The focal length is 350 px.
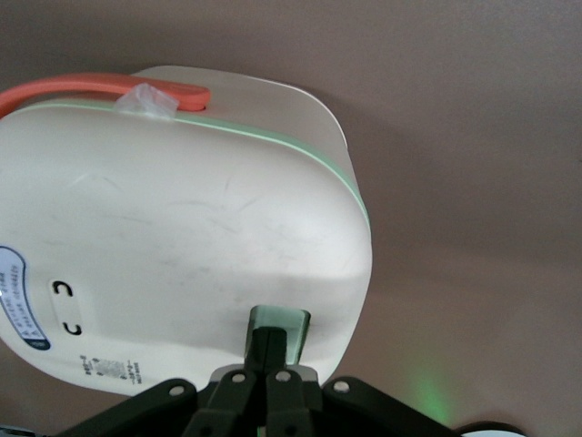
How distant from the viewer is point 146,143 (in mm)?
128

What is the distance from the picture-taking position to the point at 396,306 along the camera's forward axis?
38.9 cm

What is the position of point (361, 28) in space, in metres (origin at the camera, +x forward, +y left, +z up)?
(0.253, -0.048, 0.138)

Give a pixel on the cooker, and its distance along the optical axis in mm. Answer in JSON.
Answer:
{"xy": [183, 237], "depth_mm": 131}

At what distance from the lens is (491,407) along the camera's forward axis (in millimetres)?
472

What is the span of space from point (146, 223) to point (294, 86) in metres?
0.182

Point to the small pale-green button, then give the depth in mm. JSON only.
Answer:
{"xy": [293, 317], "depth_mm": 146}

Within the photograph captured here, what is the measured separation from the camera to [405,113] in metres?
0.282

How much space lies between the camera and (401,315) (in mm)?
395

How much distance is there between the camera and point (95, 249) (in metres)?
0.136

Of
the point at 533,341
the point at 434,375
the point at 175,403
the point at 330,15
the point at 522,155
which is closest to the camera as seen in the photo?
the point at 175,403

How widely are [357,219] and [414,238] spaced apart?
222mm

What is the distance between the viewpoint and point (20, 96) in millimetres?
150

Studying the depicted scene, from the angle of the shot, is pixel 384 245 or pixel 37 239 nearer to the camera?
pixel 37 239

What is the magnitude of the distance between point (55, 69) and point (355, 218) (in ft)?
0.942

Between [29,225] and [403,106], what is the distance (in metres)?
0.256

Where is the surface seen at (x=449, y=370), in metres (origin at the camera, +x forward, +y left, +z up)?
(0.440, -0.196, -0.192)

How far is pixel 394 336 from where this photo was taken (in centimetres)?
41.4

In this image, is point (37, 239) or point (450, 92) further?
point (450, 92)
